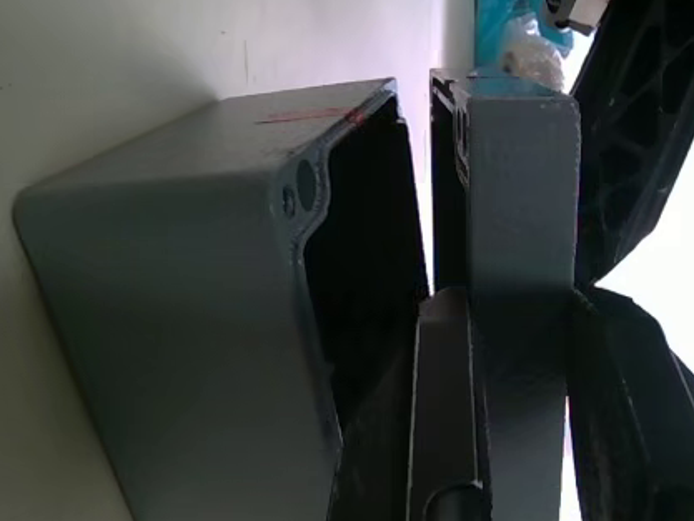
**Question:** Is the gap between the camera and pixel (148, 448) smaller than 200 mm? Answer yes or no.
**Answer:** Yes.

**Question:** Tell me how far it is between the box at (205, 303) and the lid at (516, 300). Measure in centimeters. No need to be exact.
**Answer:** Best guess: 4 cm.

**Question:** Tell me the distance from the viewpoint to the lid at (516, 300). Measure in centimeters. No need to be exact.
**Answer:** The depth is 9 cm.

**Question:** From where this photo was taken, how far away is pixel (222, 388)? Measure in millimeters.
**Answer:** The depth is 96 mm.

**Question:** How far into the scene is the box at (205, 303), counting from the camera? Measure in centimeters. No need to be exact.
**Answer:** 9 cm or so.

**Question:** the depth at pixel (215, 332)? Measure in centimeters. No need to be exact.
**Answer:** That's 9 cm.

